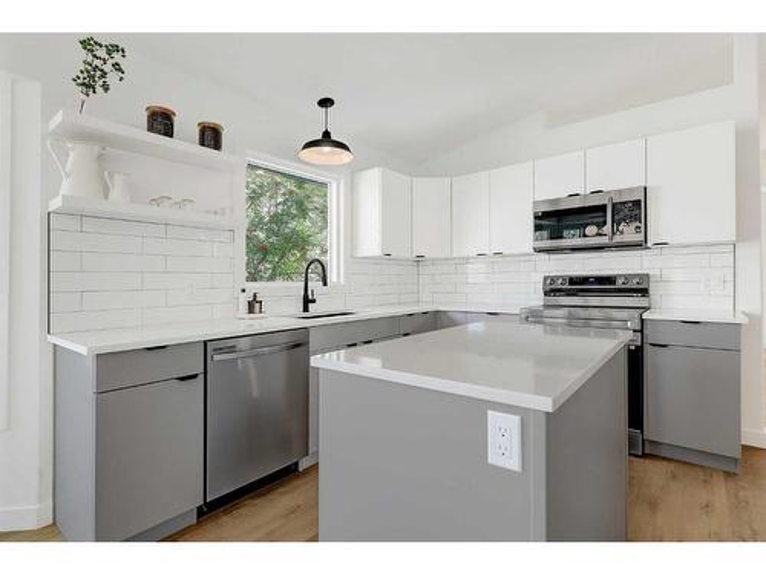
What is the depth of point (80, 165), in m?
2.09
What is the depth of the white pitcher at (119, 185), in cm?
222.5
